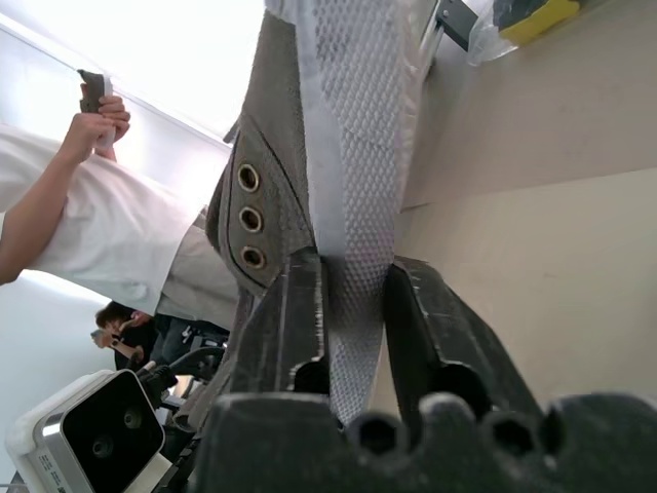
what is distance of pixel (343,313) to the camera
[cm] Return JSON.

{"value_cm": 9.5}

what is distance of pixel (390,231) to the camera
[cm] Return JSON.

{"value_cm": 8.7}

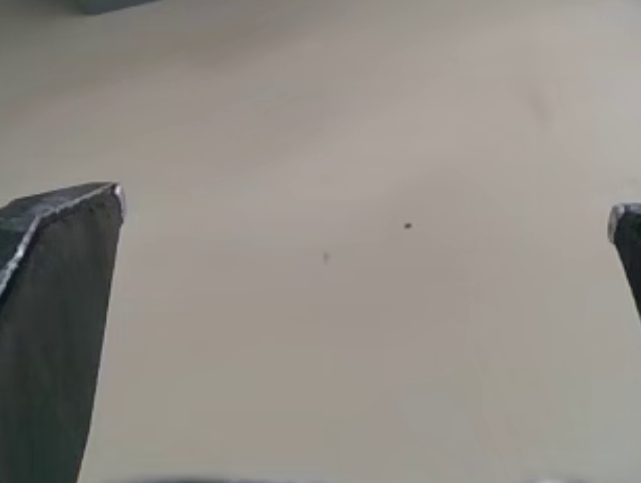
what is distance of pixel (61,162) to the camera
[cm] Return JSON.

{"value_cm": 30.6}

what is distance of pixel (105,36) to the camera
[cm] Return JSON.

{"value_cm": 35.9}

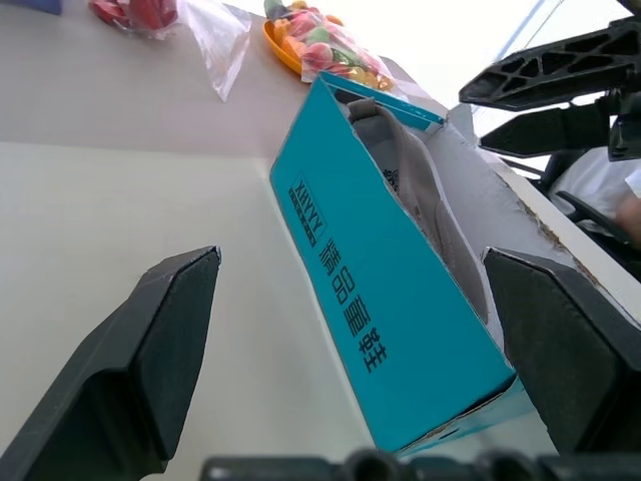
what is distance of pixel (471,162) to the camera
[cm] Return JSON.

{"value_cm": 29.2}

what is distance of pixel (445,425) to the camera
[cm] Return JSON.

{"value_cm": 15.9}

